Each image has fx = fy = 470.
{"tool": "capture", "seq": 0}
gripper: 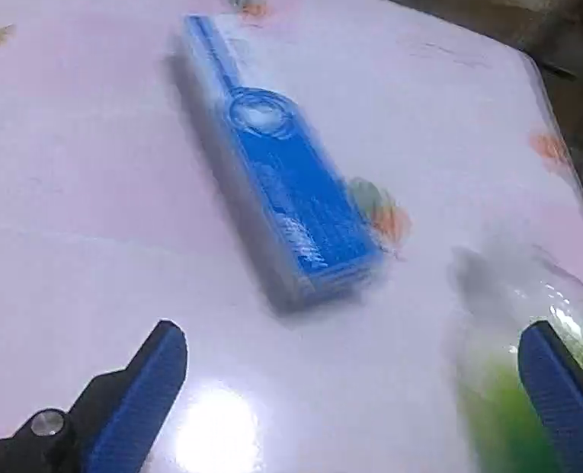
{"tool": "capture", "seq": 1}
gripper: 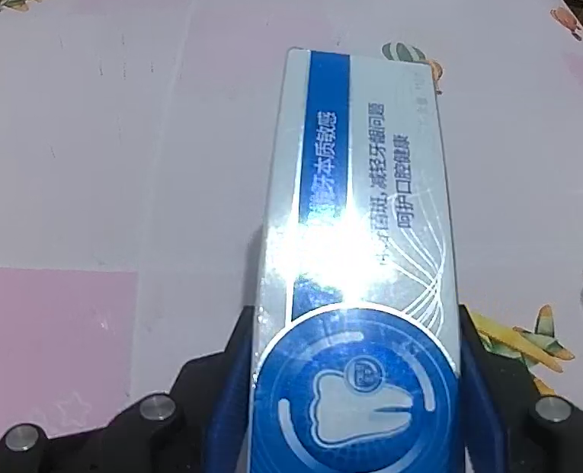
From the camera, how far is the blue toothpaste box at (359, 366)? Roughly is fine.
9 cm.
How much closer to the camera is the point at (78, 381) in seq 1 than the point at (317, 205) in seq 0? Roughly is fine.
8 cm.
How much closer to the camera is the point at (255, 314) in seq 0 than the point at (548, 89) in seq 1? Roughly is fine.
6 cm.
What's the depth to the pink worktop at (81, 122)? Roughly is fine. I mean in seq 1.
23 cm.
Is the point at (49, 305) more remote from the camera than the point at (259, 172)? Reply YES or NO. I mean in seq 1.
NO.
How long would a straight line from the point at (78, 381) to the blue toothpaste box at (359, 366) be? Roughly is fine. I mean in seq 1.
11 cm.
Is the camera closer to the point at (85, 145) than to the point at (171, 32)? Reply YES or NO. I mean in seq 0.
YES.
